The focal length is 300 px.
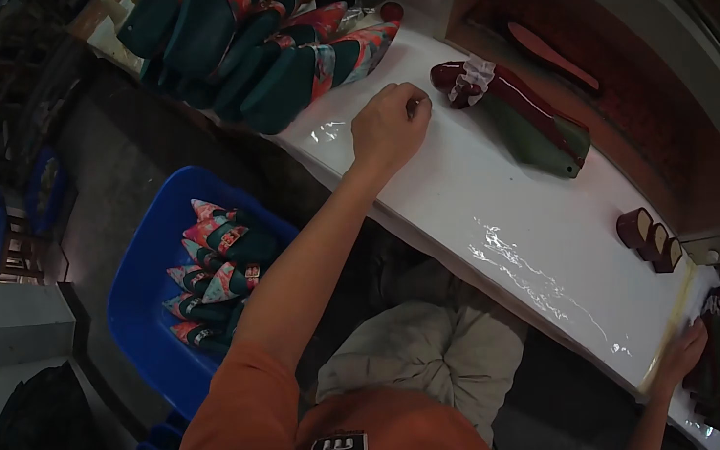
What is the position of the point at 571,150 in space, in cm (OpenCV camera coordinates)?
(28.3, -10.8, 32.6)

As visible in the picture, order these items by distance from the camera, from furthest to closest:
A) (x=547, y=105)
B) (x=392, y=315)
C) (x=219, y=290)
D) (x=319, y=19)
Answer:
1. (x=219, y=290)
2. (x=392, y=315)
3. (x=319, y=19)
4. (x=547, y=105)

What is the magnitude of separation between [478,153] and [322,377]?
457 mm

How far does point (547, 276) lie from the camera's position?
1.119 ft

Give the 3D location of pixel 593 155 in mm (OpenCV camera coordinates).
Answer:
(363, -119, 360)

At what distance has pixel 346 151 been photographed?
0.383 meters

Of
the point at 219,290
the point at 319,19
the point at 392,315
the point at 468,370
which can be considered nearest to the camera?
the point at 319,19

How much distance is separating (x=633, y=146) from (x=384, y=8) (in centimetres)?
49.0

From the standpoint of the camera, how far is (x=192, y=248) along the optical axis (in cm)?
79.8

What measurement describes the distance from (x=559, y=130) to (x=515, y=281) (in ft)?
0.696

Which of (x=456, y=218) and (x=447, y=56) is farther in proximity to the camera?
(x=447, y=56)

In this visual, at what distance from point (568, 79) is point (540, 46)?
0.237 feet

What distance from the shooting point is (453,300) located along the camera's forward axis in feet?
1.683

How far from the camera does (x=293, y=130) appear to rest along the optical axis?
404 millimetres

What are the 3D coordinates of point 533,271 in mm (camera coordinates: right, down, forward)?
(228, 58, 345)

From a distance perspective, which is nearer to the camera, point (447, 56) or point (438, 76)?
point (438, 76)

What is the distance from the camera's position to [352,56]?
1.212ft

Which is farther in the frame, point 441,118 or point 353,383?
point 353,383

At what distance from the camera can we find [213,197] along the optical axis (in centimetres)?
77.1

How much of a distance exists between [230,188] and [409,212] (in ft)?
1.887

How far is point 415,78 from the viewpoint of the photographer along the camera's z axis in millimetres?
398

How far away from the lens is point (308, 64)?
0.332 metres

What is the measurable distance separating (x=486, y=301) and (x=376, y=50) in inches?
16.27
